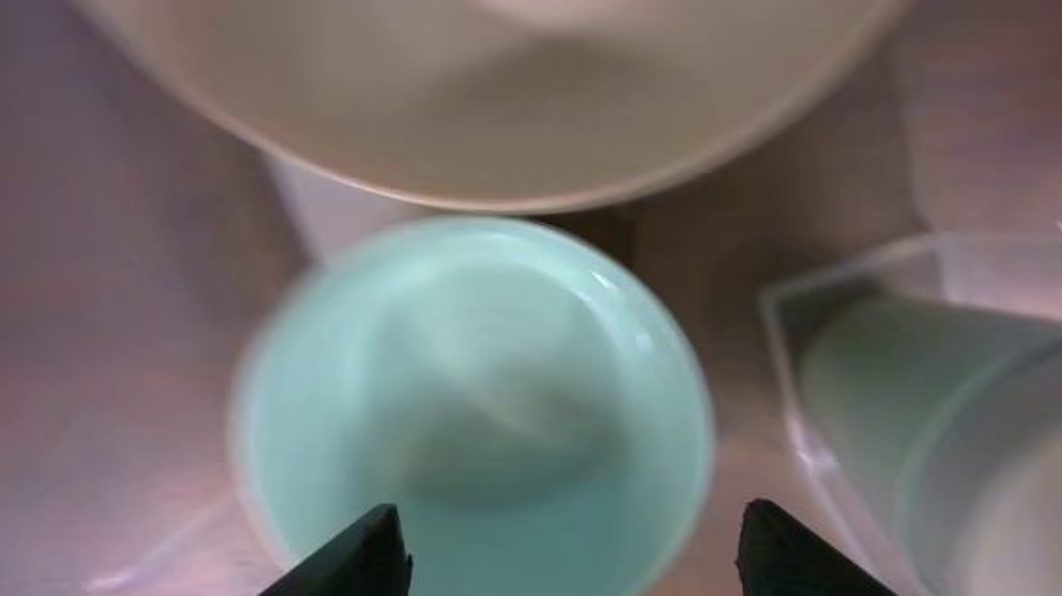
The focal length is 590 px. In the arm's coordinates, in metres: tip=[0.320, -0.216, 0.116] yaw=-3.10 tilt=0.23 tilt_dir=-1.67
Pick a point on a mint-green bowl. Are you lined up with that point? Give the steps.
Mint-green bowl: at (508, 376)
Where the gripper would land: (568, 355)
Error right in the picture ≈ -0.020 m
Error up in the picture ≈ -0.007 m
Picture right, in the arm's axes = (cos(yaw), sin(yaw)) = (cos(-3.10), sin(-3.10)) = (-0.999, -0.042)
Picture up, in the arm's axes = (-sin(yaw), cos(yaw)) = (0.042, -0.999)
Move = error right · picture right + error up · picture up = -0.020 · (-0.999, -0.042) + (-0.007) · (0.042, -0.999) = (0.020, 0.008) m
New position = tip + move = (0.320, -0.216) + (0.020, 0.008) = (0.340, -0.208) m
Length of the move = √(0.020² + 0.008²) = 0.022 m
Lined up (within 0.02 m)? 0.022 ≥ 0.02, so no
